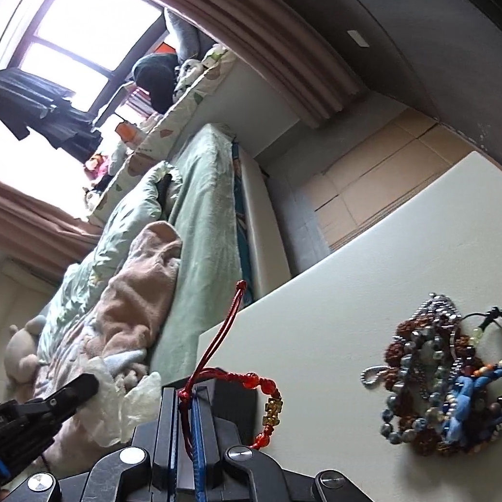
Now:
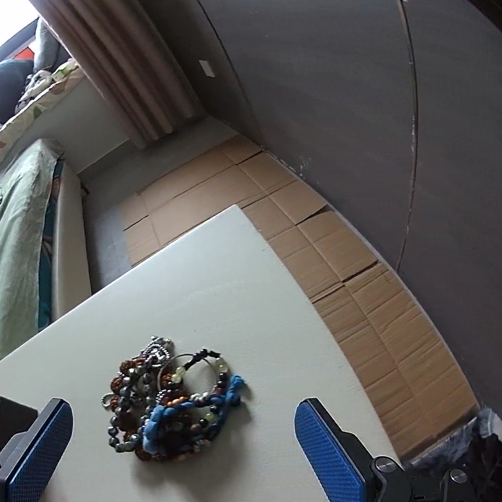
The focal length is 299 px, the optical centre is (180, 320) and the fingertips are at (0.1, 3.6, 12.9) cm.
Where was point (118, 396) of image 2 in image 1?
[397, 368]
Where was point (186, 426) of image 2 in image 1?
[487, 405]
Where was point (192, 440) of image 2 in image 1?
[492, 423]
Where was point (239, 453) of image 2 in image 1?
out of view
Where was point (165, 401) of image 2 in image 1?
[467, 371]
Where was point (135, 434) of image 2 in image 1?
[420, 418]
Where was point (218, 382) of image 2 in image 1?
out of view
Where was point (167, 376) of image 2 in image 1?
[461, 340]
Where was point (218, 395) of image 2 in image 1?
out of view
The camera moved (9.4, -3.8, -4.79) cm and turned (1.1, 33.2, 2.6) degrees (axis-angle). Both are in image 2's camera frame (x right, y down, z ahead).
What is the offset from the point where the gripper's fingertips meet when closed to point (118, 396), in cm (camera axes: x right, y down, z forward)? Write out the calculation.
In image 1: (397, 368)
Lens distortion: too large to triangulate
Estimated depth ≈ 26.7 cm
Right of the camera ≈ -5.7 cm
Down from the camera ≈ 7.0 cm
Offset = (right, down, depth) - fingertips = (-5.7, 7.0, 26.7) - (0.1, 3.6, 12.9) = (-5.8, 3.4, 13.8) cm
Between the fingers? no
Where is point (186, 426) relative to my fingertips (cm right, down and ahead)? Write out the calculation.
In image 1: (487, 405)
Lens distortion: too large to triangulate
Estimated depth ≈ 22.7 cm
Right of the camera ≈ 0.5 cm
Down from the camera ≈ 8.4 cm
Offset = (right, down, depth) - fingertips = (0.5, 8.4, 22.7) - (0.1, 3.6, 12.9) = (0.4, 4.8, 9.8) cm
Between the fingers? no
